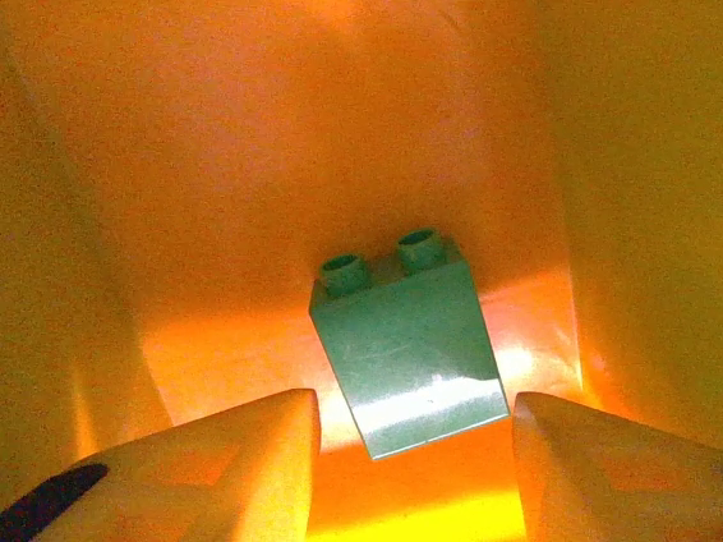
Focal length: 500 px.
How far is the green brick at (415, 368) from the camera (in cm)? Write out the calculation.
Physical span ≈ 3.8 cm
Edges: (379, 258), (439, 439)
Span in the image = √((439 - 379)² + (439 - 258)²) = 191 px
Depth = focal length · physical span / span in the image = 500 · 3.8 / 191 = 9.9 cm
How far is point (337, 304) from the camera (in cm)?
9.1
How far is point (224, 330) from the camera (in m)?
0.11
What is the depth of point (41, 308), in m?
0.09
